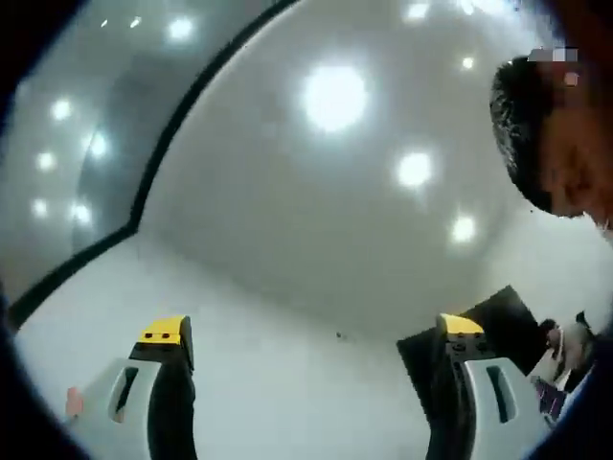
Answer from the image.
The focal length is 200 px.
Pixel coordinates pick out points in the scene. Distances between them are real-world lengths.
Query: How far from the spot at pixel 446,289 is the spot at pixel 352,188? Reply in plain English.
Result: About 1.33 m apart.
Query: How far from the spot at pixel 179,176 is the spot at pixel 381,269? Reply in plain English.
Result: About 1.47 m apart.
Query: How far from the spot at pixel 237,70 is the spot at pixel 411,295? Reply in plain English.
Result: About 2.04 m apart.
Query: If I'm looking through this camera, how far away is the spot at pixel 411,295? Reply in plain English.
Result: Maybe 1.47 m.
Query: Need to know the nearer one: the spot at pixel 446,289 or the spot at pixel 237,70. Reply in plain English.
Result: I'd say the spot at pixel 237,70.
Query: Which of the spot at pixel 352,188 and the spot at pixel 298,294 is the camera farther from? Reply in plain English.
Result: That's the spot at pixel 298,294.
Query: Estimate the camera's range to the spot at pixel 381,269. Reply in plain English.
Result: The spot at pixel 381,269 sits about 1.35 m away.
